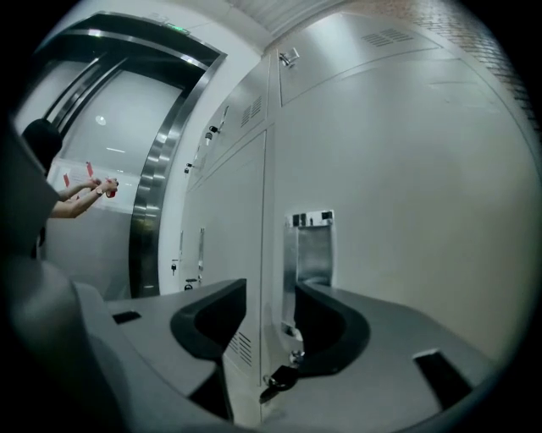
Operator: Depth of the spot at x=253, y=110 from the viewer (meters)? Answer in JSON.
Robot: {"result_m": 0.230}
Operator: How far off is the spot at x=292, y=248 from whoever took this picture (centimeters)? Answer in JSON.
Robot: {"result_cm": 12.0}
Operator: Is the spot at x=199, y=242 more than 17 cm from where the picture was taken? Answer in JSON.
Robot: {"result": true}
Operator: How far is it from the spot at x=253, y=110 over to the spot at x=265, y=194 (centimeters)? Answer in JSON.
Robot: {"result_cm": 21.5}
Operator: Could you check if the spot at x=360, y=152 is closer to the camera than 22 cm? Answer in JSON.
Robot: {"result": true}
